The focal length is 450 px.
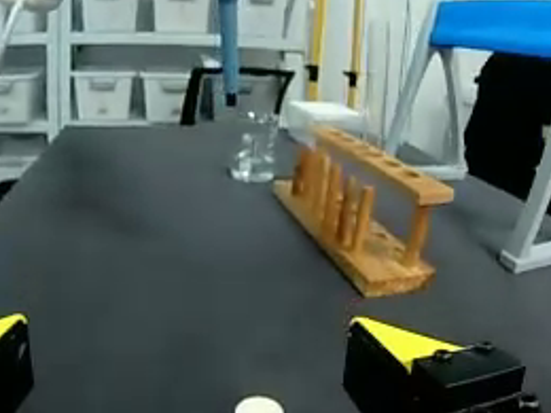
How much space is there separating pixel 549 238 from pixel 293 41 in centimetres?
177.5

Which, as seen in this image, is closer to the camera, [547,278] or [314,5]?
[547,278]

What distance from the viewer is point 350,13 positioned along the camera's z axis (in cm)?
250.8

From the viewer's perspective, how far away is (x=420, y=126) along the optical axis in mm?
2940

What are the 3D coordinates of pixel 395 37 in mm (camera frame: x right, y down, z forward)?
(805, -1058, 2671)

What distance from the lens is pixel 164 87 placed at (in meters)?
1.893

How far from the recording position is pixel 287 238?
0.427 metres

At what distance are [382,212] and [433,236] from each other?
74 mm

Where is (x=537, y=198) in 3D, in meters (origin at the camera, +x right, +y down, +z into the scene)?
(0.253, -0.002, 0.376)

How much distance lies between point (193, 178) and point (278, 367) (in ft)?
1.187

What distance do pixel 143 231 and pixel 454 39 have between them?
1.494ft

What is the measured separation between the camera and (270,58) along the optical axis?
240.5cm

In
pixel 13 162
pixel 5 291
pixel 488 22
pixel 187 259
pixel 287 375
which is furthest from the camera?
pixel 13 162

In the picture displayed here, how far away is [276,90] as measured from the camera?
201.9cm

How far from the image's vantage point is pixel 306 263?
0.379 metres

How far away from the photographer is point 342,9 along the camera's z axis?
8.154 feet

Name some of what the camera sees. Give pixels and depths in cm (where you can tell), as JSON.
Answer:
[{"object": "clear beaker", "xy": [251, 149]}, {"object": "rack", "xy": [357, 212], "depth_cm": 36.7}]

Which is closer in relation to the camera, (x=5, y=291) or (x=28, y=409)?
(x=28, y=409)
